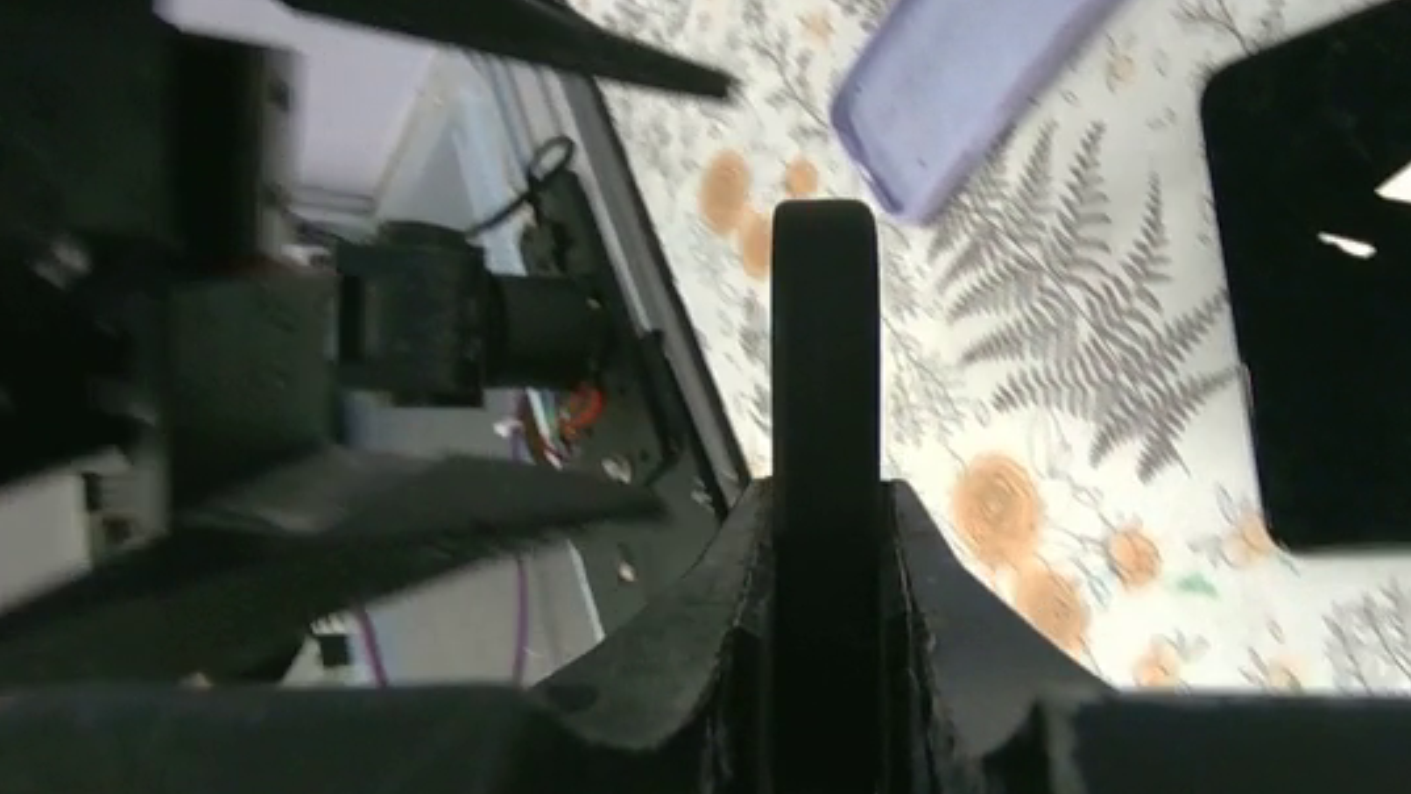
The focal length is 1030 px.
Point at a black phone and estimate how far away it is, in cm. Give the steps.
Pixel: (1343, 156)
Edges: (1326, 27), (1410, 543)
Size in pixels = sqrt((1410 - 1326)^2 + (543 - 27)^2) = 523 px
True size ≈ 14.2 cm
Depth = focal length * true size / size in pixels = 1030 * 14.2 / 523 = 28.0 cm
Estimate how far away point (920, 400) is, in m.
0.404
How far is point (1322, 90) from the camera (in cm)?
28.4
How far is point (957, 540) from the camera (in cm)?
38.8
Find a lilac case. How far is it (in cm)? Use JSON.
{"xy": [999, 3], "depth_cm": 37.8}
